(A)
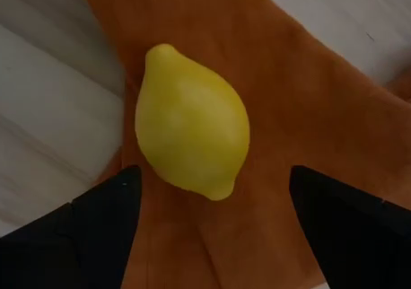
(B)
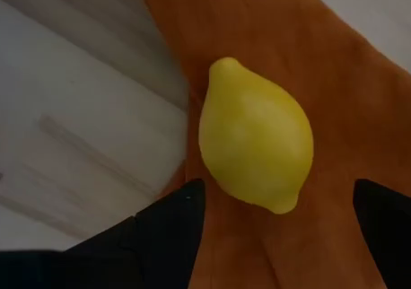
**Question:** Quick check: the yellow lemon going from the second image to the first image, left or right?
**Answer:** left

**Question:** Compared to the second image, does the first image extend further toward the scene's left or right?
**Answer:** right

